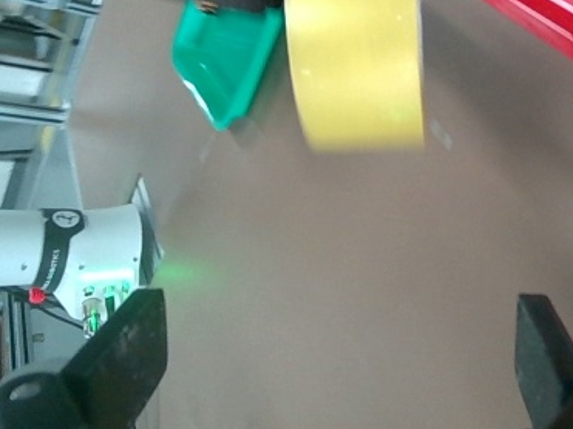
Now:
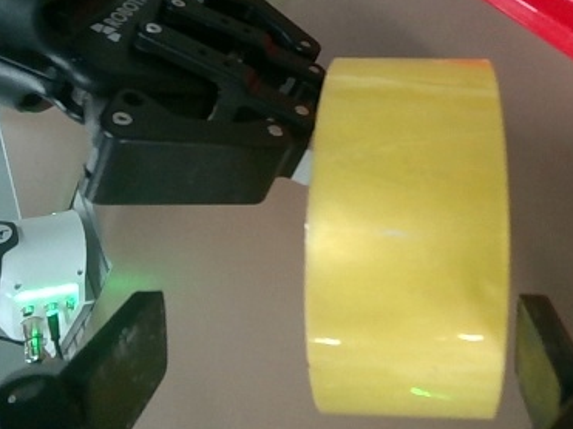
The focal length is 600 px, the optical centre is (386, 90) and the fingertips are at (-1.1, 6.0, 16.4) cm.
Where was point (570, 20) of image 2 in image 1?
[555, 16]
